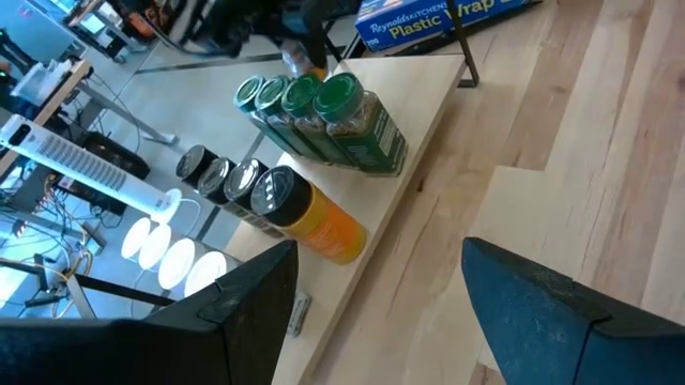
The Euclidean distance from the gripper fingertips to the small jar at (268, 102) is 272 millimeters.
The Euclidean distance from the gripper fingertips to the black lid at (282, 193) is 160 millimeters.
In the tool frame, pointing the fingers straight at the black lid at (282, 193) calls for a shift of 57 millimeters left and 31 millimeters down.
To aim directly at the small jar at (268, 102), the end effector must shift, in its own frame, up.
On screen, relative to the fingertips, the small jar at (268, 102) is higher.
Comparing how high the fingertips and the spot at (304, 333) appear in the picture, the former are higher.
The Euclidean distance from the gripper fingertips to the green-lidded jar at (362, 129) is 202 millimeters.
